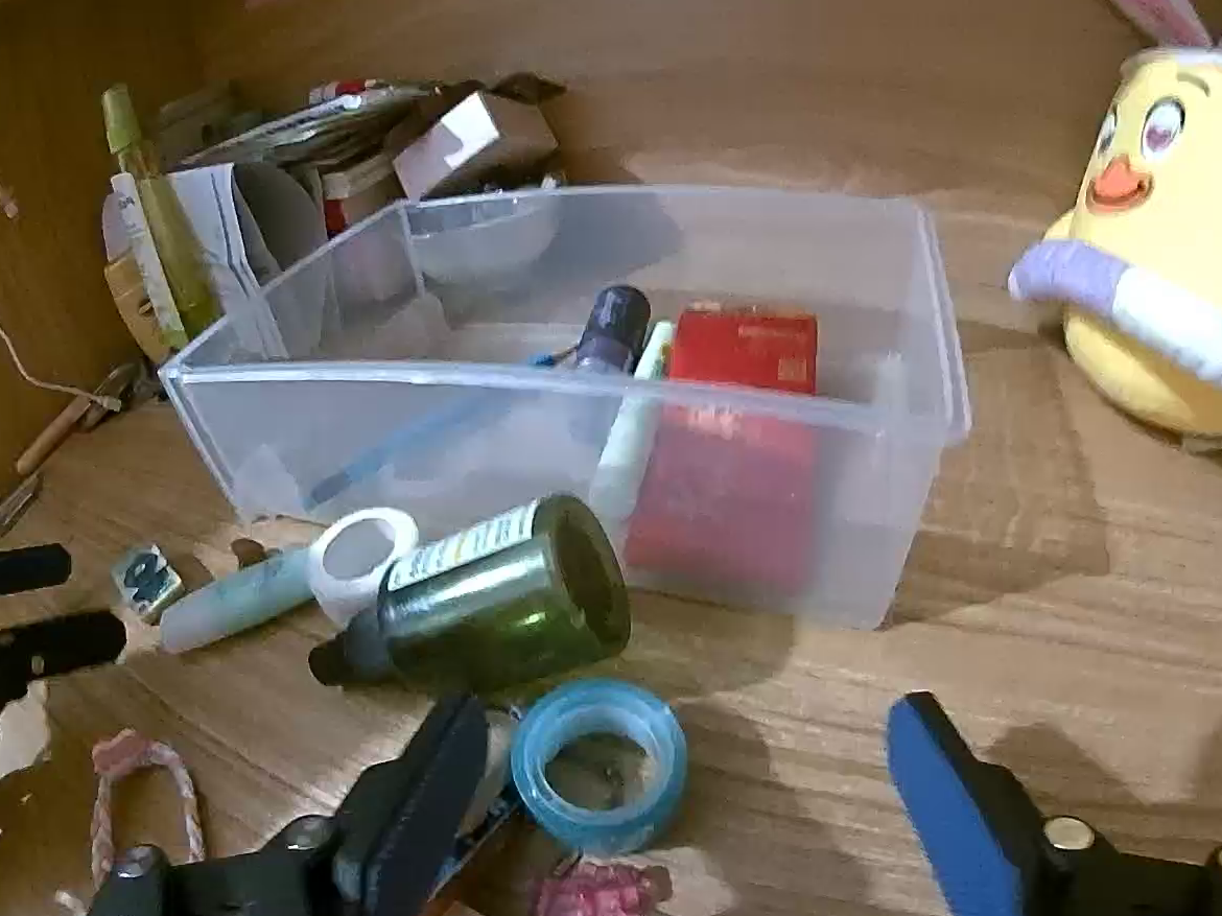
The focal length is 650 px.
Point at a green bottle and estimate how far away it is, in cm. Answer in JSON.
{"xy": [523, 596], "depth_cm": 13.9}
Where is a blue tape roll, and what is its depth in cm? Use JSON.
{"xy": [587, 705], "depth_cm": 14.6}
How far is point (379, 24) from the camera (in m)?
0.302
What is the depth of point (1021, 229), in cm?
30.2
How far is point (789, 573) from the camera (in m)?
0.168
